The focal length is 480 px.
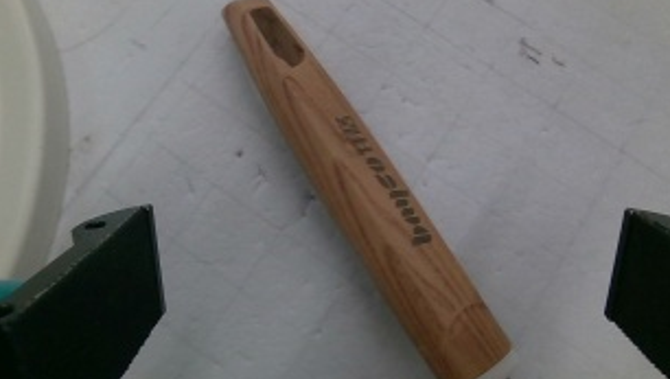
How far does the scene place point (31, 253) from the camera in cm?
12.4

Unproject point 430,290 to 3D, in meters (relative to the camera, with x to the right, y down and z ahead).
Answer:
(0.022, 0.024, 0.110)

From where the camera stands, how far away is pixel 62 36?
0.479 ft

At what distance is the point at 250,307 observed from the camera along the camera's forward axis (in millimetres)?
130

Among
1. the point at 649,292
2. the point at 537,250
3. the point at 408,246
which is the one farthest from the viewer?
the point at 537,250

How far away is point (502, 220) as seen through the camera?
138 mm

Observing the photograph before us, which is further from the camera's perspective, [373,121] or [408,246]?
[373,121]

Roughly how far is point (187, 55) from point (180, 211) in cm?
4.8

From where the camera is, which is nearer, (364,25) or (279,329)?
(279,329)

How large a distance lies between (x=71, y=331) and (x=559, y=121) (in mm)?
139

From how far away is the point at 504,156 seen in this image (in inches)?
5.62

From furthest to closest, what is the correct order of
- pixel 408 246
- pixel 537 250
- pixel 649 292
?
pixel 537 250 → pixel 408 246 → pixel 649 292

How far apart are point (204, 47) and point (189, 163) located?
0.037 meters

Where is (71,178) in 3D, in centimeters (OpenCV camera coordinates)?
(-7.5, -0.3, 13.6)

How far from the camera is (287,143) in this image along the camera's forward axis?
0.424 feet

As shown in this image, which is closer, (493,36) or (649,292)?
(649,292)

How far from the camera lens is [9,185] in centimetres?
12.3

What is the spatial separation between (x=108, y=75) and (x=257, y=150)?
51mm

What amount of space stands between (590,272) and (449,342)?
0.185ft

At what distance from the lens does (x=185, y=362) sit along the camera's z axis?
0.126m

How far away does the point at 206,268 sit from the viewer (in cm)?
13.2

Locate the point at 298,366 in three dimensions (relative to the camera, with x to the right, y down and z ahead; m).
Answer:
(-0.010, 0.048, 0.127)

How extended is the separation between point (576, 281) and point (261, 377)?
0.093 m
